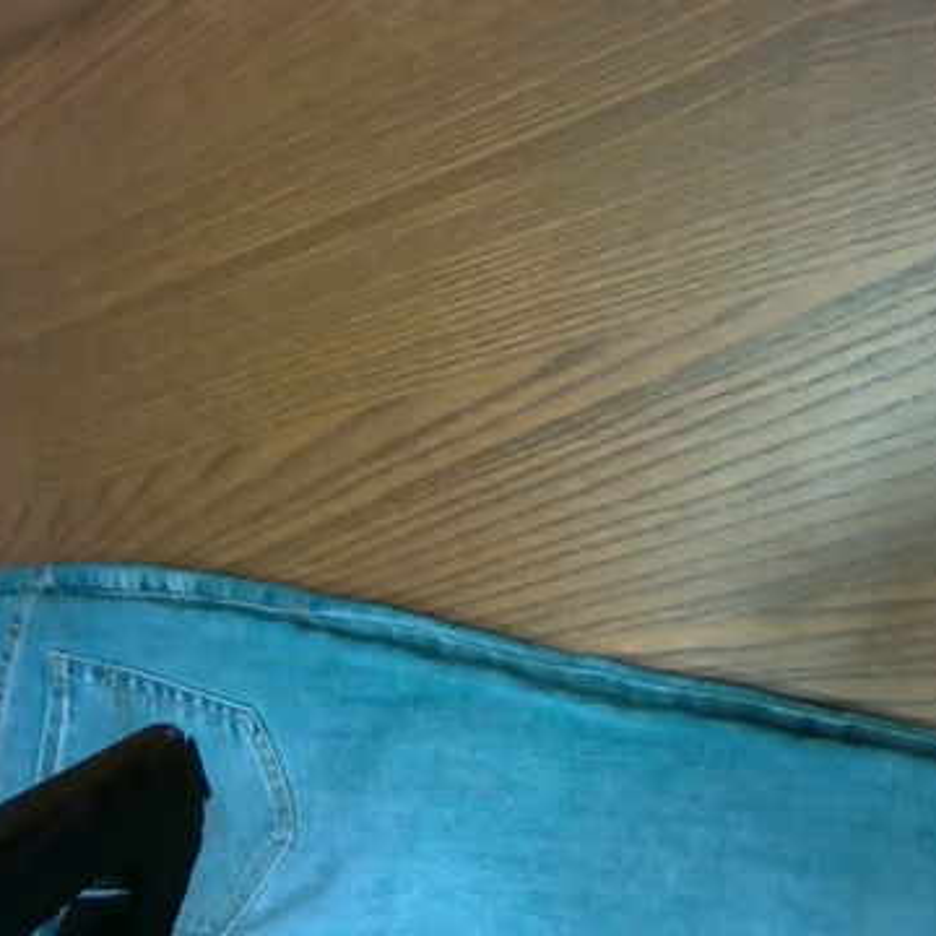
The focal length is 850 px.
For the pocket seen at 107,700 to get to the denim seen at 482,783, it must be dragged across the image to the right.
Gripper direction (vertical, image) to get away from the denim seen at 482,783: up.
